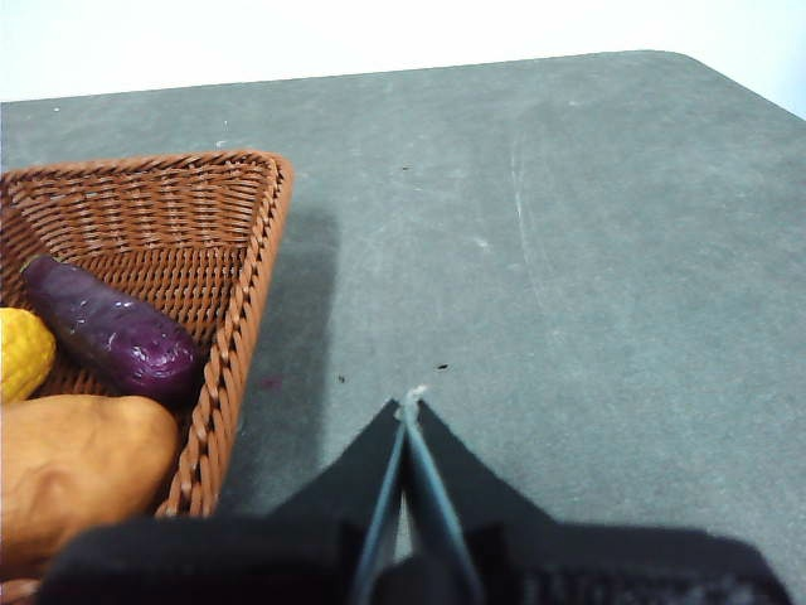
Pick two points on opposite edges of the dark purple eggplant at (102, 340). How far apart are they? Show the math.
Real size: about 3.6 cm
Endpoints: (86, 367), (131, 296)
Apparent size = sqrt((131 - 86)^2 + (367 - 296)^2) = 84 px
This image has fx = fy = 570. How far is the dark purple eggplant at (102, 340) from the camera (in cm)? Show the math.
Depth = focal length * real size / apparent size = 570 * 3.6 / 84 = 24.4 cm
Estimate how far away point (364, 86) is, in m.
0.662
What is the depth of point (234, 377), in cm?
21.4
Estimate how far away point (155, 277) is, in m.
0.349
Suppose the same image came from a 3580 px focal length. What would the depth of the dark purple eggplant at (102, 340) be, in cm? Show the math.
Depth = focal length * real size / apparent size = 3580 * 3.6 / 84 = 153.4 cm
